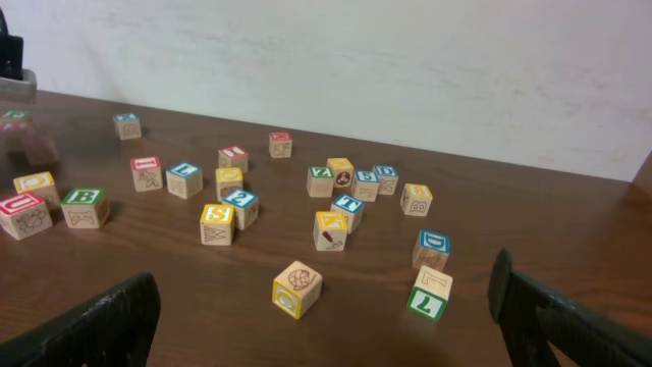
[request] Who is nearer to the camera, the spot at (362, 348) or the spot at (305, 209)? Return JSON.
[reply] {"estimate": "spot at (362, 348)"}
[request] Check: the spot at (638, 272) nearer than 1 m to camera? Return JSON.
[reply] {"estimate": true}
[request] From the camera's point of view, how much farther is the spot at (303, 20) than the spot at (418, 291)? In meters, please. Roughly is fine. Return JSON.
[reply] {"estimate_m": 0.24}
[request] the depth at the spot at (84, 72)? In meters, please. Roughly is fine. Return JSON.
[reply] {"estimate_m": 0.60}
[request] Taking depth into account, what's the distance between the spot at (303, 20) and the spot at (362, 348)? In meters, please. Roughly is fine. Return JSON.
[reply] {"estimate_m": 0.48}
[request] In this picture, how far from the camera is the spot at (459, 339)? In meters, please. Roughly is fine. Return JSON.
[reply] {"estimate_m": 0.28}
